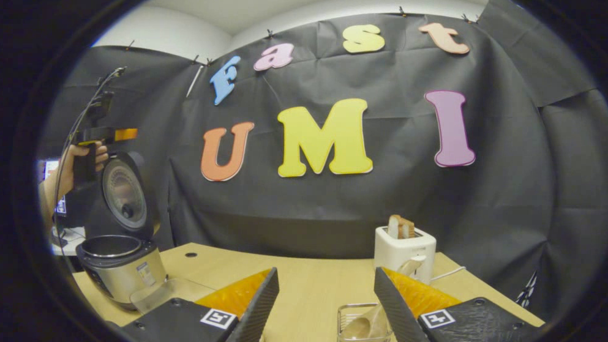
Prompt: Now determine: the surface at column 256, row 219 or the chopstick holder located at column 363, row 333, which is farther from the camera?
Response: the surface at column 256, row 219

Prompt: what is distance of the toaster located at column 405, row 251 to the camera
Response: 36.2 cm

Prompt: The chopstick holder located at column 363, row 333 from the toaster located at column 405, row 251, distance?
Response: 24.5 cm

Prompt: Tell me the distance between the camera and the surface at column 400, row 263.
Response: 36.4 cm

